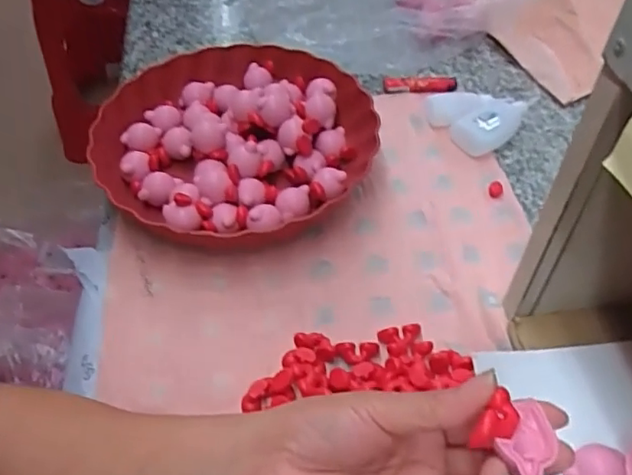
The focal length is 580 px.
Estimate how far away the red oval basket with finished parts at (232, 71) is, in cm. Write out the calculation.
Edge pixels: (87, 145), (379, 145)
Real size ≈ 26.5 cm
Apparent size = 379 − 87 = 292 px
Distance = focal length × real size ÷ apparent size = 580 × 26.5 ÷ 292 = 52.6 cm
